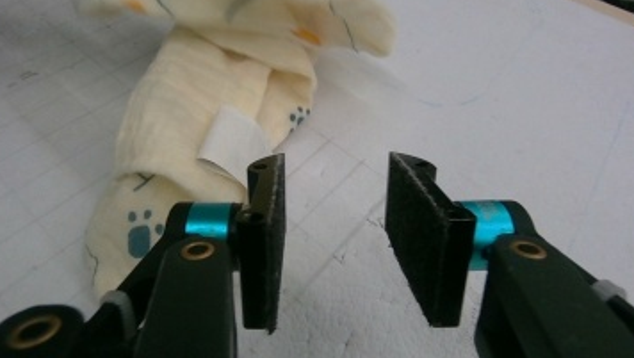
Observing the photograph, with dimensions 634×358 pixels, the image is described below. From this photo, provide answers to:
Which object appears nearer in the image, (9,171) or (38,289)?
(38,289)

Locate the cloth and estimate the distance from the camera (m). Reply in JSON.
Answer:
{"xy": [189, 120], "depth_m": 0.153}

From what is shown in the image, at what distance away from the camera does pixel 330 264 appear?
15.5 centimetres

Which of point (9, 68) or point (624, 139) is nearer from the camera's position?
point (9, 68)

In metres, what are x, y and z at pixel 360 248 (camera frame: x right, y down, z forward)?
(0.018, 0.029, 0.161)

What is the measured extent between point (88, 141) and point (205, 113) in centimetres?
6.4

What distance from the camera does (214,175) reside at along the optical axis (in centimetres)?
14.0

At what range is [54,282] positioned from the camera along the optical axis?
13.7 cm

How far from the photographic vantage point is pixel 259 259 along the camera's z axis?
0.074m

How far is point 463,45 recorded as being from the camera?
0.259m

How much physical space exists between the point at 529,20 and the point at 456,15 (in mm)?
56

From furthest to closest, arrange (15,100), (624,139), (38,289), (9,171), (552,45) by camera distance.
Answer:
1. (552,45)
2. (624,139)
3. (15,100)
4. (9,171)
5. (38,289)

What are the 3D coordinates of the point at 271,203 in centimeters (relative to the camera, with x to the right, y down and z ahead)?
(-0.9, 0.5, 8.0)

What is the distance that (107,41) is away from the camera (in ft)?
0.718

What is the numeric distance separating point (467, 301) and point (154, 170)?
4.90 inches

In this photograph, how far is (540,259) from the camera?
67 millimetres

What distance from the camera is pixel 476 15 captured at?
28.5 centimetres
